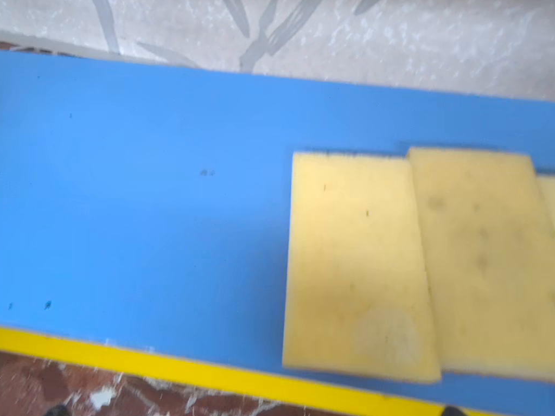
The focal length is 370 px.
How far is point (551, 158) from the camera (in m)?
0.244
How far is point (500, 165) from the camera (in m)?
0.218
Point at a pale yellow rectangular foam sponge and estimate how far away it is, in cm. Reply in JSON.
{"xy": [358, 318], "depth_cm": 17.8}
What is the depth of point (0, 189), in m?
0.241
